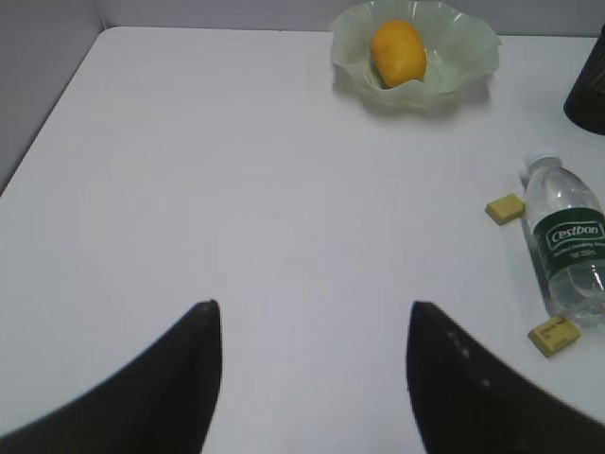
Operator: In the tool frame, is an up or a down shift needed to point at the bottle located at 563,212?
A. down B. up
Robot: A
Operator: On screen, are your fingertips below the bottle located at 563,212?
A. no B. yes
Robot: B
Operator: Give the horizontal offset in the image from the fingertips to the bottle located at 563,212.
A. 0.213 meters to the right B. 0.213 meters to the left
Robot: A
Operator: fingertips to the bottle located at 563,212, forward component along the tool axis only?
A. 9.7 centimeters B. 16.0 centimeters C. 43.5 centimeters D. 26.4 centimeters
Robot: D
